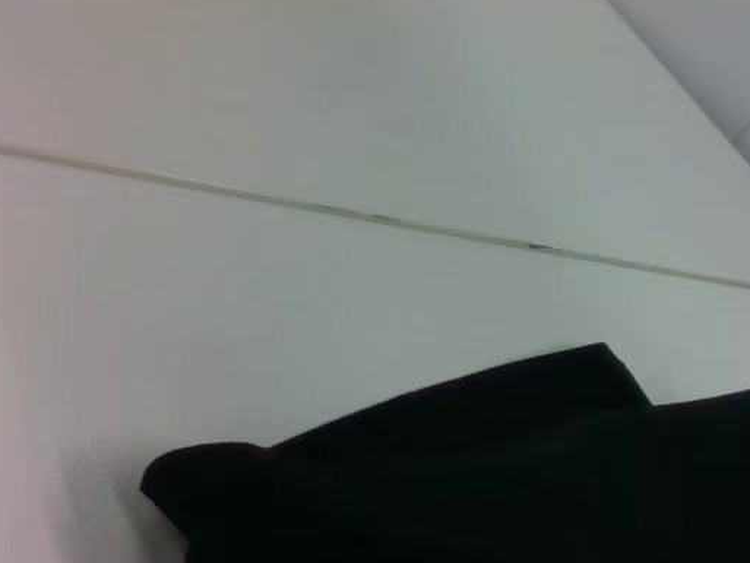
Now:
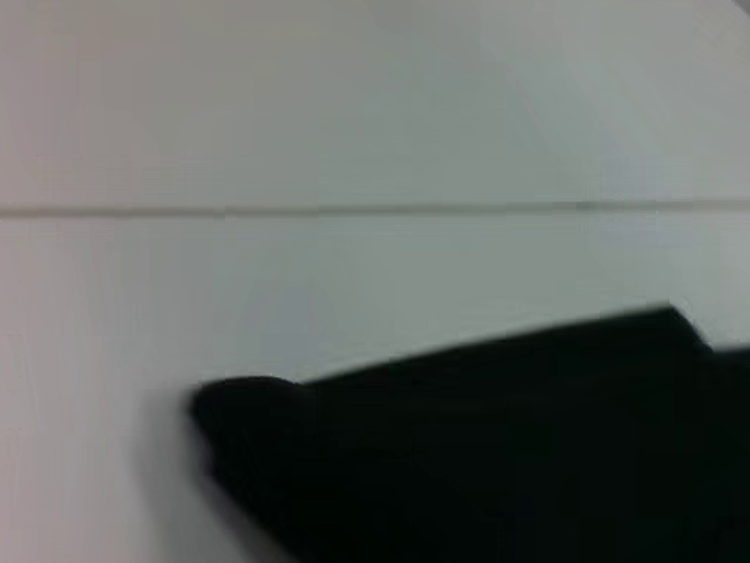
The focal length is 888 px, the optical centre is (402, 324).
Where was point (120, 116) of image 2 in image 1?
[52, 61]
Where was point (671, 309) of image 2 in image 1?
[604, 348]
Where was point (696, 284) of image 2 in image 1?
[630, 330]
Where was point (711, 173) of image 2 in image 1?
[651, 232]
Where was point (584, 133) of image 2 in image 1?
[532, 173]
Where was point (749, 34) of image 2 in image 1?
[695, 117]
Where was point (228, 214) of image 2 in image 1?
[156, 176]
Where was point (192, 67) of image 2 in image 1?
[138, 32]
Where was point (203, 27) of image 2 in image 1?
out of view
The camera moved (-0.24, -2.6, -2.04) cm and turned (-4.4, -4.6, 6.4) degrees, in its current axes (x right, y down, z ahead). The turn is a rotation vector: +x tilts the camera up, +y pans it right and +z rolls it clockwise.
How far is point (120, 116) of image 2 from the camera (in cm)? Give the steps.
In image 1: (52, 61)
Lens distortion: small
With the camera's turn undone = (52, 61) rotated by (4.4, 4.6, -6.4) degrees = (94, 31)
Shift in y = 31 − 116 = -85 px
Pixels from centre = 31 − 324 = -293 px
Depth = (focal length × move down − pixels from centre × move ahead) ÷ shift = (888 × (-2.6) − (-293) × (-2.04)) ÷ (-85) = (-2308.8 − 597.72) ÷ (-85) = -2906.52 ÷ (-85) = 34.2 cm
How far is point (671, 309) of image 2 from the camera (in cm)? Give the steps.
In image 1: (604, 348)
Lens distortion: small
With the camera's turn undone = (604, 348) rotated by (4.4, 4.6, -6.4) degrees = (678, 252)
Shift in y = 252 − 309 = -57 px
Pixels from centre = 252 − 324 = -72 px
Depth = (focal length × move down − pixels from centre × move ahead) ÷ shift = (888 × (-2.6) − (-72) × (-2.04)) ÷ (-57) = (-2308.8 − 146.88) ÷ (-57) = -2455.68 ÷ (-57) = 43.1 cm
